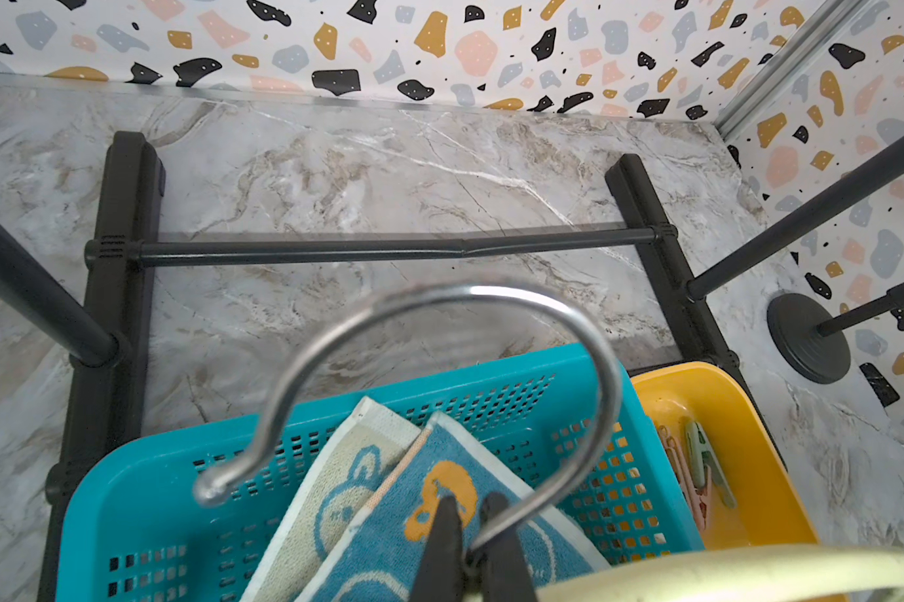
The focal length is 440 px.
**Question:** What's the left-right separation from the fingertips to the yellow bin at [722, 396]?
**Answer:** Right 9.8in.

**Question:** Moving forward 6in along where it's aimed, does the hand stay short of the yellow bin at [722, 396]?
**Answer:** Yes.

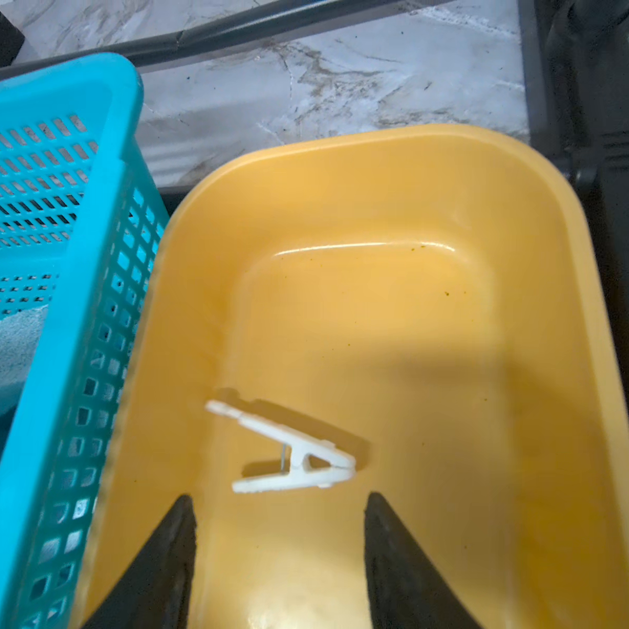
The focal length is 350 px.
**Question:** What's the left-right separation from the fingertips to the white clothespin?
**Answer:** Right 0.4in.

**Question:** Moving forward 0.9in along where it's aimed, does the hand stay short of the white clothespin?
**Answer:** Yes.

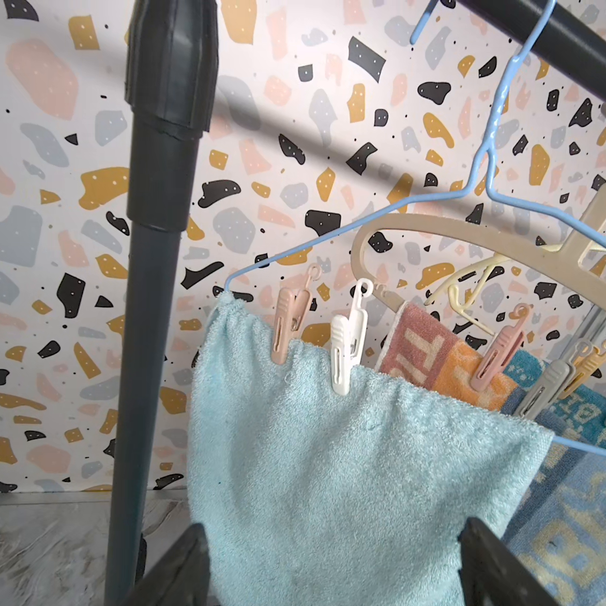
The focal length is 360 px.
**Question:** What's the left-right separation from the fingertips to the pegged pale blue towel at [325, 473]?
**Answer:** Left 0.2in.

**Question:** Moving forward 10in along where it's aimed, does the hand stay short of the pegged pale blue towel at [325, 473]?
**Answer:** No.

